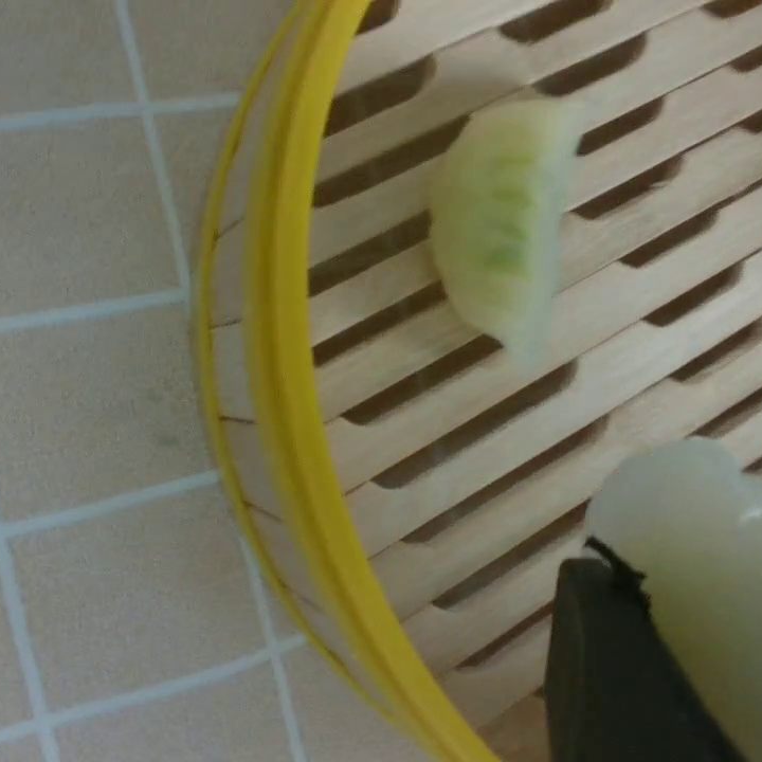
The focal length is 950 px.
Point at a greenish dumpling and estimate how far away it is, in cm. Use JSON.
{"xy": [502, 222], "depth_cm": 21.5}
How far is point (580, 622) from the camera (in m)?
0.101
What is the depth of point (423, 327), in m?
0.220
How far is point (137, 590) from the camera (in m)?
0.215
